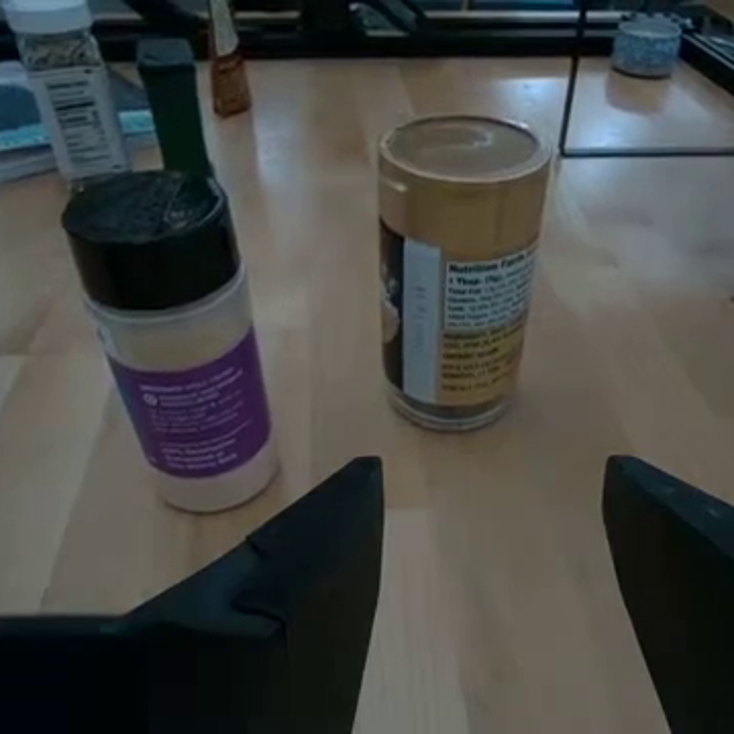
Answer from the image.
To reach the black-lidded garlic powder jar at (172, 337), the hand has to go left.
In the pointing direction, the distance still to close between the jaws and the tan-lidded jar at (465, 268) is 13 cm.
The gripper's remaining advance to be level with the black-lidded garlic powder jar at (172, 337) is 8 cm.
